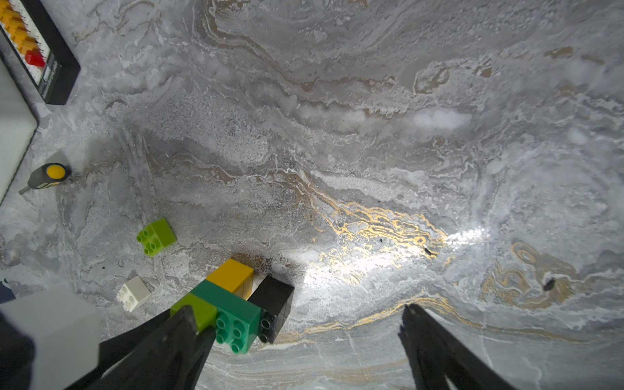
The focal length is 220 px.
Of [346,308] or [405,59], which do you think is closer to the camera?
[405,59]

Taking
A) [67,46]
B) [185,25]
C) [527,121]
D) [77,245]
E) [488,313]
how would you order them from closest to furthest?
[527,121], [488,313], [185,25], [67,46], [77,245]

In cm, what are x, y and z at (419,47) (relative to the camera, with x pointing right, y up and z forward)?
(7.0, 9.1, 14.9)

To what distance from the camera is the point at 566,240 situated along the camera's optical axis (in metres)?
0.149

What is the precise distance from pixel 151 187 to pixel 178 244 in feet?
0.237

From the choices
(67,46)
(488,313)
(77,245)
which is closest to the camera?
(488,313)

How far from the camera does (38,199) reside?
35.9 cm

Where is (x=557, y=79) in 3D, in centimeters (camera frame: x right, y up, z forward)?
(14.0, 6.2, 13.3)

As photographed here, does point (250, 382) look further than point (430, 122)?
Yes

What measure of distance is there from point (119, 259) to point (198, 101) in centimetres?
27.0

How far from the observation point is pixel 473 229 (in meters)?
0.164

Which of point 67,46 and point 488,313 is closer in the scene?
point 488,313

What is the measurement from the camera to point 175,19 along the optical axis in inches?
7.89

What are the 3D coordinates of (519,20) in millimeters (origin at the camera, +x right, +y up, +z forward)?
(118, 93, 132)

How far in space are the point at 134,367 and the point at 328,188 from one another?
15.3 centimetres

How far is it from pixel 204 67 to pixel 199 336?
21.4 centimetres

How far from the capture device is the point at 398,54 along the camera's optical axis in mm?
153

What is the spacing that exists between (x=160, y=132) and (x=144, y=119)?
0.026 metres

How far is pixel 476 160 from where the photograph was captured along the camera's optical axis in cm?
15.4

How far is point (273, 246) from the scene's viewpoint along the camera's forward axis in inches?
8.83

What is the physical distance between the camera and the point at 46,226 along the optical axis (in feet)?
1.215

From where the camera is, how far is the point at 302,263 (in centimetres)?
21.8

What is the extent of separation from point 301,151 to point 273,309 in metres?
0.130
